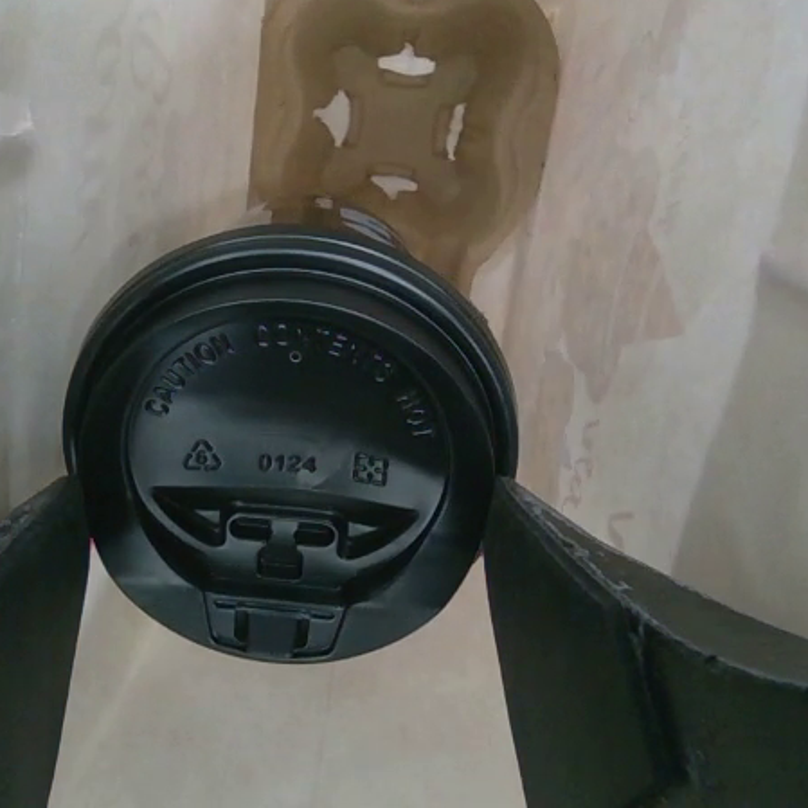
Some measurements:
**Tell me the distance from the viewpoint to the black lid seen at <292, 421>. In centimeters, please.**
Roughly 13.6 cm.

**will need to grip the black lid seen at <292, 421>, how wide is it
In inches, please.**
It measures about 3.1 in.

